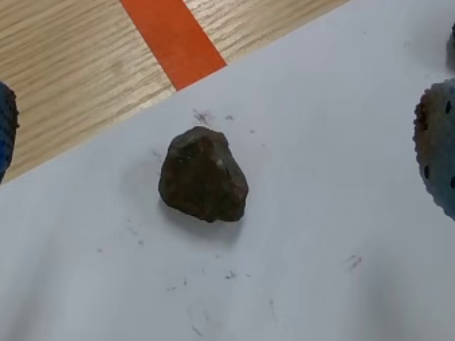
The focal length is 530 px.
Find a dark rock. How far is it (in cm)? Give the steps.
Pixel: (204, 172)
Endpoints: (163, 160), (247, 188)
Apparent span = √((247 − 163)² + (188 − 160)²) = 89 px
Actual span ≈ 2.5 cm
Depth = focal length × actual span / apparent span = 530 × 2.5 / 89 = 14.9 cm
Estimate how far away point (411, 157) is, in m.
0.169
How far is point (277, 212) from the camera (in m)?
0.162
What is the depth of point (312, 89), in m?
0.178
